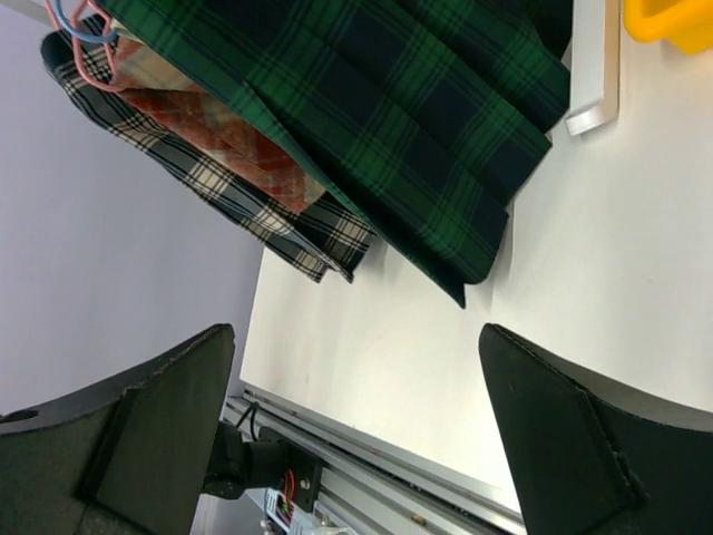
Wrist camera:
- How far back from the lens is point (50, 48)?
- Estimated at 16.3 in.
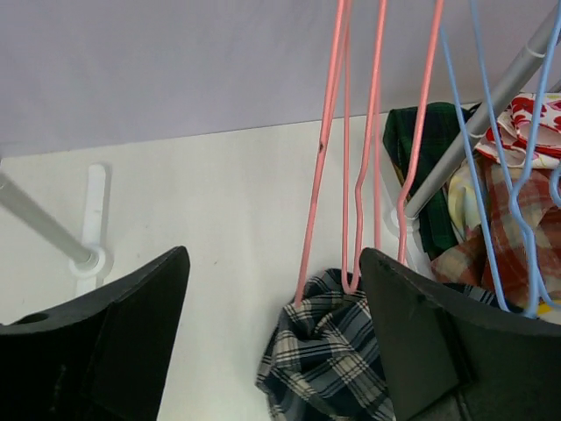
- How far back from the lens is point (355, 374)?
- Estimated at 17.6 in.
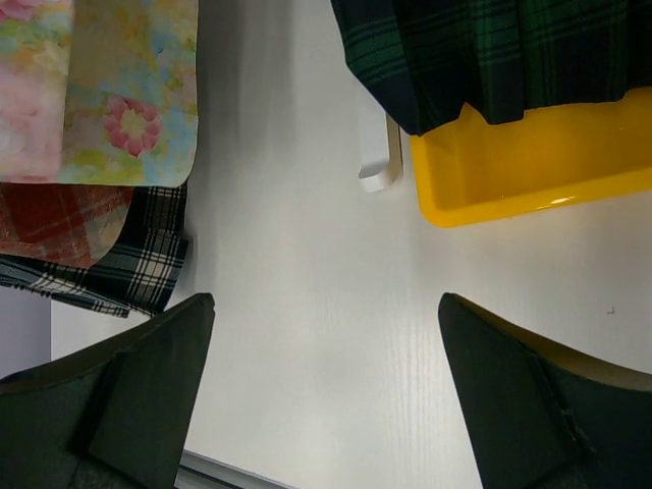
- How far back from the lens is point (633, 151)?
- Estimated at 10.0 in.
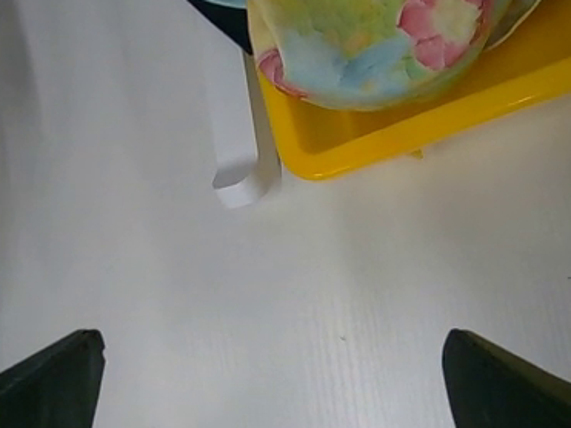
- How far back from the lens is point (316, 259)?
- Estimated at 13.1 in.
